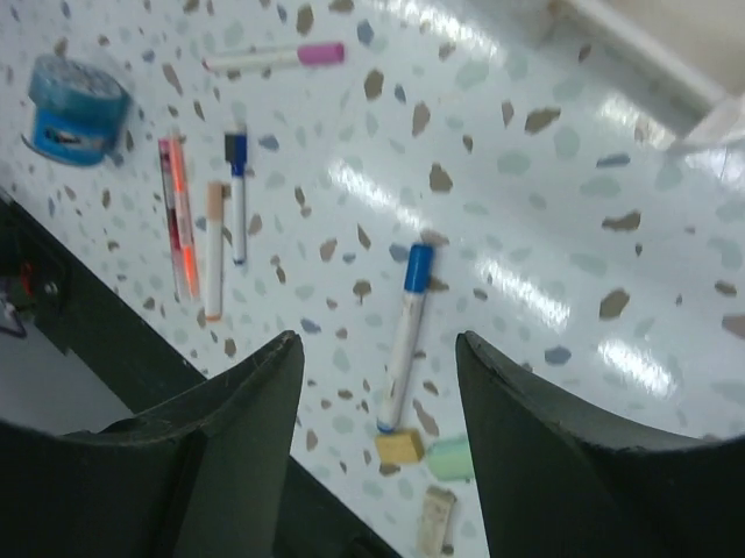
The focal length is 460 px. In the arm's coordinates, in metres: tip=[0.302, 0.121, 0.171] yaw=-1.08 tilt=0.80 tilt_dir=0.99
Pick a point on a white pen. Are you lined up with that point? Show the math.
White pen: pixel (423, 255)
Spot straight below the gripper: (492, 270)
Gap right in the image ≈ -0.043 m
Gap up in the image ≈ 0.008 m
Image right, in the arm's axes = (cos(yaw), sin(yaw)) = (cos(-1.08), sin(-1.08)) = (0.471, -0.882)
Image up, in the arm's axes = (-sin(yaw), cos(yaw)) = (0.882, 0.471)
Move = gap right · image right + gap up · image up = -0.043 · (0.471, -0.882) + 0.008 · (0.882, 0.471) = (-0.013, 0.042) m
Goal = tip + move = (0.302, 0.121) + (-0.013, 0.042) = (0.289, 0.163) m
Distance to move = √((-0.013)² + 0.042²) = 0.044 m
Lined up (within 0.02 m)? 0.044 ≥ 0.02, so no
